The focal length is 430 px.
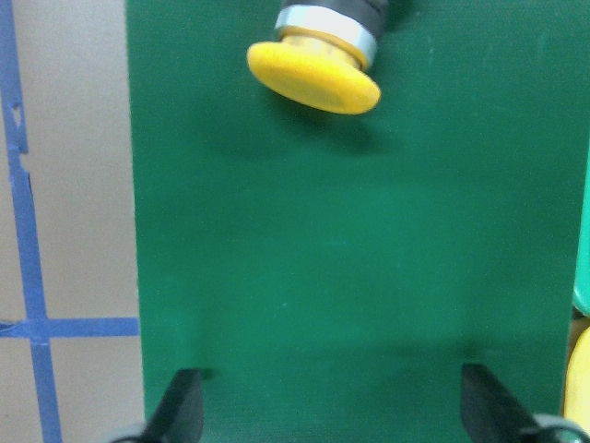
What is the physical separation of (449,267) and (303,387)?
0.065 metres

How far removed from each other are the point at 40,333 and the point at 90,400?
0.044 m

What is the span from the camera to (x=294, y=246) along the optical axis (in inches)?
5.59

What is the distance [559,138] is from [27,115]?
0.225 m

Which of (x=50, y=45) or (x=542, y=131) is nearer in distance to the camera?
(x=542, y=131)

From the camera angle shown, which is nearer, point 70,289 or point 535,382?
point 535,382

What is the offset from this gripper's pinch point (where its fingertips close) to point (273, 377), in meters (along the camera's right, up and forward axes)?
(-0.020, 0.004, -0.012)

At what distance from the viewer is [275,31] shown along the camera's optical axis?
13.2 centimetres

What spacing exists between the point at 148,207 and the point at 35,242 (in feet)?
0.365

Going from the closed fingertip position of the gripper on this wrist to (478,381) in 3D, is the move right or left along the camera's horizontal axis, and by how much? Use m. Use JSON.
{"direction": "right", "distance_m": 0.044}

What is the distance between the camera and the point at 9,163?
20.7 centimetres

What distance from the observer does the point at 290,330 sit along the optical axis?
0.146 m

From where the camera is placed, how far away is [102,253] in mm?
214

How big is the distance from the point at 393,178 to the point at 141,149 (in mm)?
81

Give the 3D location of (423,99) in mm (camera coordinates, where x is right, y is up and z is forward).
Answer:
(40, 39, 136)

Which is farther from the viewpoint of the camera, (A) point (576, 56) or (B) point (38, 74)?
(B) point (38, 74)

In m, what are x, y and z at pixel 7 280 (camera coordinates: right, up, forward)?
(-0.146, -0.029, 0.215)

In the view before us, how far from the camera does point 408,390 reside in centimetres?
15.0

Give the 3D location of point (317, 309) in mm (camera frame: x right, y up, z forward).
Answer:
(7, -30, 145)

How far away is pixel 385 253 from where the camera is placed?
0.143 m

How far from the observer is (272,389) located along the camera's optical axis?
5.87 inches

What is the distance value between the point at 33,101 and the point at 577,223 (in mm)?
234

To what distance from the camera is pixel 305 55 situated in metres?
0.110

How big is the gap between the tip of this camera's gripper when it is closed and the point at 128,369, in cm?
11.9

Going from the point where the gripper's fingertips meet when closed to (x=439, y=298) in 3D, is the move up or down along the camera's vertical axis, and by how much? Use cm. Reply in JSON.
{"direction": "up", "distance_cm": 3.2}
